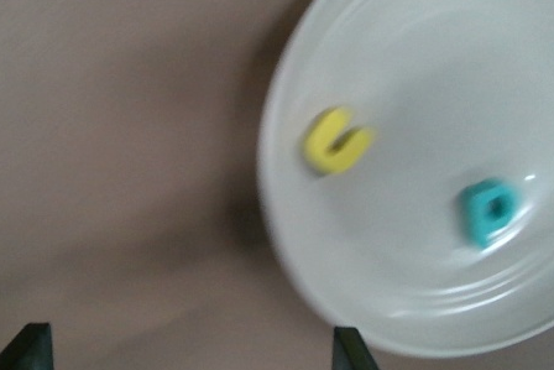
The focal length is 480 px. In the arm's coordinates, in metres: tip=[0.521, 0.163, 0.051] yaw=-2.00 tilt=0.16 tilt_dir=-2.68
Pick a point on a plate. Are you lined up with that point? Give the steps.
Plate: pixel (465, 36)
Where the gripper would land: (187, 267)
Error right in the picture ≈ 0.122 m
Error up in the picture ≈ 0.102 m
Picture right, in the arm's axes = (cos(yaw), sin(yaw)) = (cos(-2.00), sin(-2.00)) = (-0.416, -0.909)
Picture up, in the arm's axes = (-sin(yaw), cos(yaw)) = (0.909, -0.416)
Move = error right × picture right + error up × picture up = 0.122 × (-0.416, -0.909) + 0.102 × (0.909, -0.416) = (0.042, -0.153) m
Target = tip + move = (0.521, 0.163) + (0.042, -0.153) = (0.563, 0.010) m
Length of the move = √(0.042² + (-0.153)²) = 0.159 m
Lined up (within 0.02 m)? 0.159 ≥ 0.02, so no
